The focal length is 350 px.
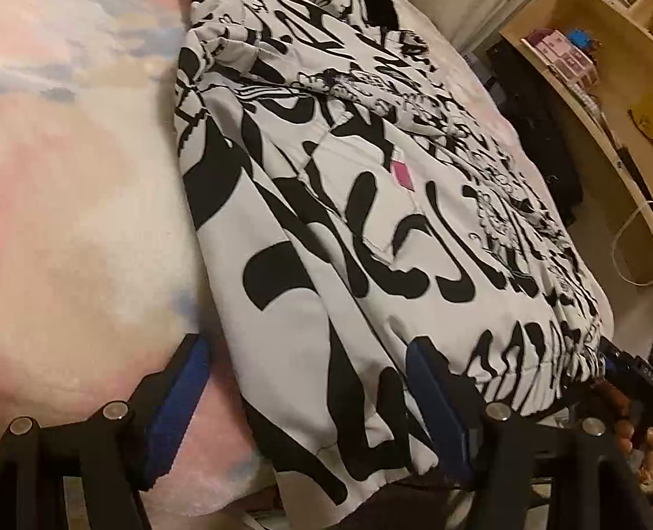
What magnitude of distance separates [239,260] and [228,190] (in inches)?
1.21

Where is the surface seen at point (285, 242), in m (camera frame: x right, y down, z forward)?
(-0.016, -0.009, 0.137)

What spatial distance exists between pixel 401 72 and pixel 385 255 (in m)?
0.416

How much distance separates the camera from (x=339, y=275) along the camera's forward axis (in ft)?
0.498

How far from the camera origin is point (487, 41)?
153.5 centimetres

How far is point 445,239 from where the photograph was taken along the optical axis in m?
0.248

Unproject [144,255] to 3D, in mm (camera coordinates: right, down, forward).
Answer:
(-71, -3, 127)

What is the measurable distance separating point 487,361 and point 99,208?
8.93 inches

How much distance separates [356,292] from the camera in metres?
0.152

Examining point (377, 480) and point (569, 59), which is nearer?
point (377, 480)

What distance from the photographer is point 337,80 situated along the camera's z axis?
0.933 ft

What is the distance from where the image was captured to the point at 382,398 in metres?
0.140

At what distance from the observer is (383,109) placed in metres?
0.327

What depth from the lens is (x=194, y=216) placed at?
13.5 cm

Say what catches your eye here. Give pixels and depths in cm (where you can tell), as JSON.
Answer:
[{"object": "pastel blanket", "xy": [3, 141]}, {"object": "black-and-white printed hoodie", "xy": [348, 204], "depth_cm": 19.5}]

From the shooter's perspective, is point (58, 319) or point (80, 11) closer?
point (58, 319)

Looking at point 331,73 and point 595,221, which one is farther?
point 595,221

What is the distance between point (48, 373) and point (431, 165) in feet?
1.046
